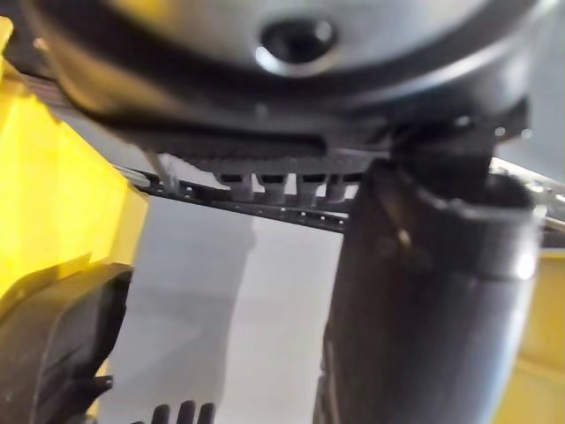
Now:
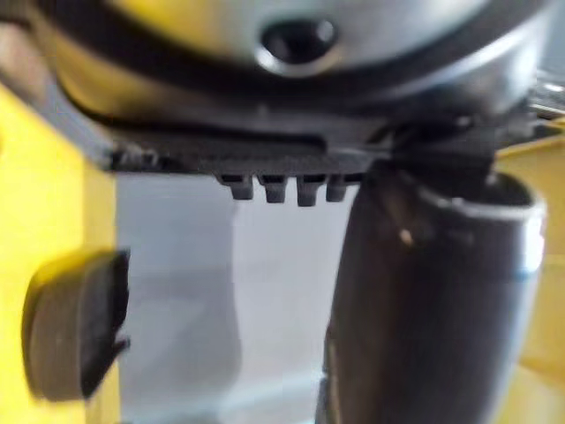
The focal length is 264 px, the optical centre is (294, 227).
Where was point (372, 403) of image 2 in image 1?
on the gripper
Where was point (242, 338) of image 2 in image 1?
[229, 373]
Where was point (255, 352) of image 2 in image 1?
[239, 392]
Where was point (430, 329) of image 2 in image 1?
on the gripper
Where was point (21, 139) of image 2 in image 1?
[83, 167]
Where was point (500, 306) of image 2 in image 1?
moved
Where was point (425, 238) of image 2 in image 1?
on the gripper
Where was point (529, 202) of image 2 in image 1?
on the gripper
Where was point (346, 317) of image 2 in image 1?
on the gripper
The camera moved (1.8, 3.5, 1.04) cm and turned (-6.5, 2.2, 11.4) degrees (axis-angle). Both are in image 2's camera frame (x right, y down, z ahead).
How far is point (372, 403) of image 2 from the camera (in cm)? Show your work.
Match in image 1: it moves with the camera, so can't triangulate
Depth by eye ~ 6.0 cm
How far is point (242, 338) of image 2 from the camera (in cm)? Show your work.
Match in image 1: (229, 373)
Lens distortion: small
With the camera's turn undone = (229, 373) rotated by (6.5, -2.2, -11.4) degrees = (248, 347)
Shift in y = 347 - 338 = 9 px, too small to triangulate
Depth by eye ~ 88.7 cm
